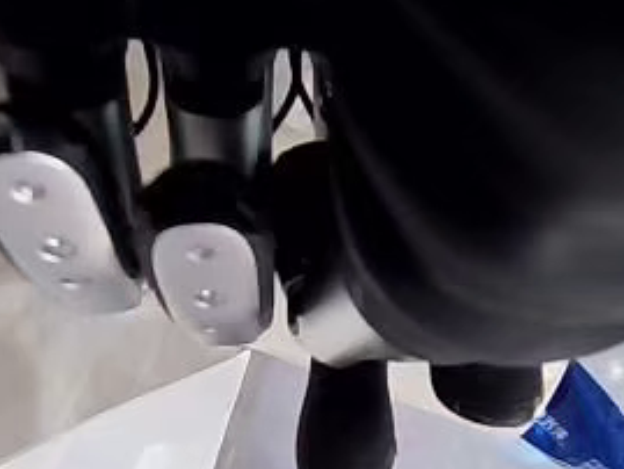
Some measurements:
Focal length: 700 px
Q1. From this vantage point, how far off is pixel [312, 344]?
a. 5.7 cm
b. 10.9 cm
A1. b

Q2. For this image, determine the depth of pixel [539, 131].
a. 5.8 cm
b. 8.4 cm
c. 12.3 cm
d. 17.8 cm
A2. a

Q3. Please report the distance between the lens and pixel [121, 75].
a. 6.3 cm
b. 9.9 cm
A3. b

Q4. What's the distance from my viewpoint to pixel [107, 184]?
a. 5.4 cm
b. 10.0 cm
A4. b

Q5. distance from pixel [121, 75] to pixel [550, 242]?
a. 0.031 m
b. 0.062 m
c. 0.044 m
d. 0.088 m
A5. b

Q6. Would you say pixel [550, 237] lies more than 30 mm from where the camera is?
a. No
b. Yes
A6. b

